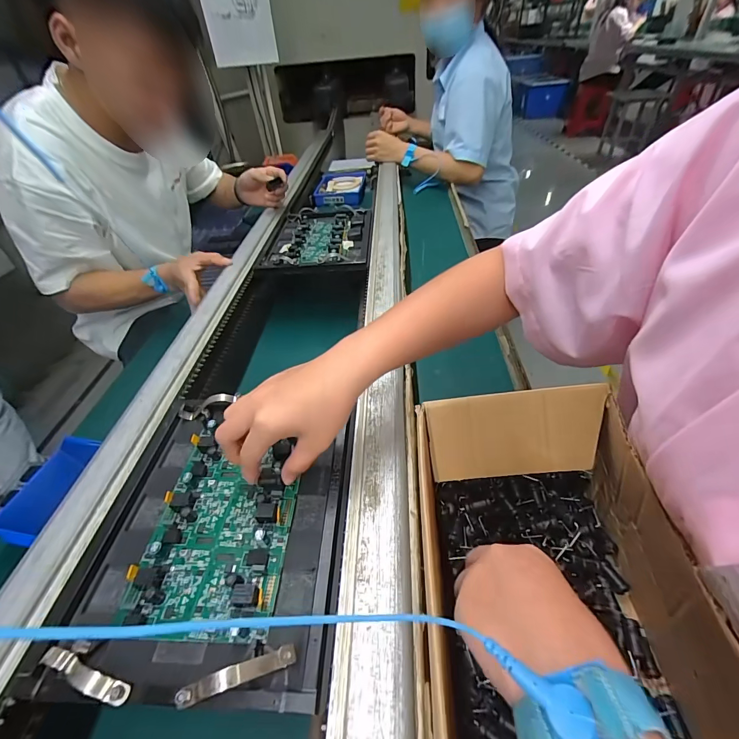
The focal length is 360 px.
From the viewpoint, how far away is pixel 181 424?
1.299ft

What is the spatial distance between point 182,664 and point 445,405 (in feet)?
0.84

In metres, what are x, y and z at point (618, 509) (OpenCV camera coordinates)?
(0.187, 0.105, 0.271)

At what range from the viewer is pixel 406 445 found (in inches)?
13.56

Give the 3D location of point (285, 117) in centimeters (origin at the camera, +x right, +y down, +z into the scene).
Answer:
(-40.2, -121.3, 173.3)

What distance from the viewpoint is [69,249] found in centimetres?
61.4

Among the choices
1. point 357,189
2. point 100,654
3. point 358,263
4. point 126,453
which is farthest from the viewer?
point 357,189

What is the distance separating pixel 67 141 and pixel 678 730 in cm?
96.0

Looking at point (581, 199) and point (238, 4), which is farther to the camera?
point (238, 4)

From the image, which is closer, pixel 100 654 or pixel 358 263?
pixel 100 654

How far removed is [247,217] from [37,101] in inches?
20.44

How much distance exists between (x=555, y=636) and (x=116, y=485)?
0.37 metres

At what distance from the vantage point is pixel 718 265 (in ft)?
0.54

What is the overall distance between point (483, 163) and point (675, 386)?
0.94 m

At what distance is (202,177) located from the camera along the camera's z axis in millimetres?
870

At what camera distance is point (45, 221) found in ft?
1.90

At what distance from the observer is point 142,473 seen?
34.3 cm

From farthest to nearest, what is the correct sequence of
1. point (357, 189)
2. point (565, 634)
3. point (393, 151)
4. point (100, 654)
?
point (357, 189) > point (393, 151) > point (100, 654) > point (565, 634)

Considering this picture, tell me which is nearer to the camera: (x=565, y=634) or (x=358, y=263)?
(x=565, y=634)

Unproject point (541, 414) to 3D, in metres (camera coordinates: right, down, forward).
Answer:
(0.130, 0.035, 0.274)

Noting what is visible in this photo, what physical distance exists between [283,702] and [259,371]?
52.0 centimetres

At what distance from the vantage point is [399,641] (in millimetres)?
233

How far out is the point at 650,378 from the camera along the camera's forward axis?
7.80 inches
